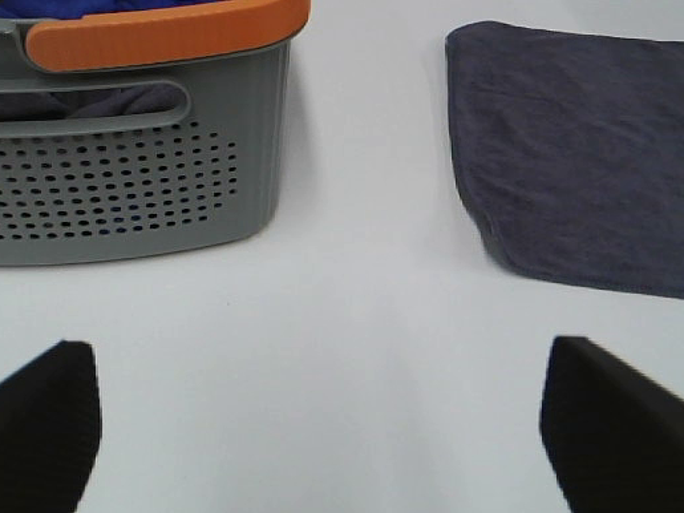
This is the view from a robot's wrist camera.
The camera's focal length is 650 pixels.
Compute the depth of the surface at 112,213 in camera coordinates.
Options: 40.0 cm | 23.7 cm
40.0 cm
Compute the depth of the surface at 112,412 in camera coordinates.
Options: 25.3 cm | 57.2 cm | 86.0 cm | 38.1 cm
38.1 cm
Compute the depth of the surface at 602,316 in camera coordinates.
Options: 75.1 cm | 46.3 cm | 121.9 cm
46.3 cm
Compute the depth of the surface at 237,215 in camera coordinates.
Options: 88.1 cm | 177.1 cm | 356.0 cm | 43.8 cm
43.8 cm
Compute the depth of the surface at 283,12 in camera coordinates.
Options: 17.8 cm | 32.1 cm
32.1 cm
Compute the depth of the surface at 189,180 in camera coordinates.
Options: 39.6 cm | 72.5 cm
39.6 cm
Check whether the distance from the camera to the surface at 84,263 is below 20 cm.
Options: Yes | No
No
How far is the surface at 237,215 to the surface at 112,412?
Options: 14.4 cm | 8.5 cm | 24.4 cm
14.4 cm
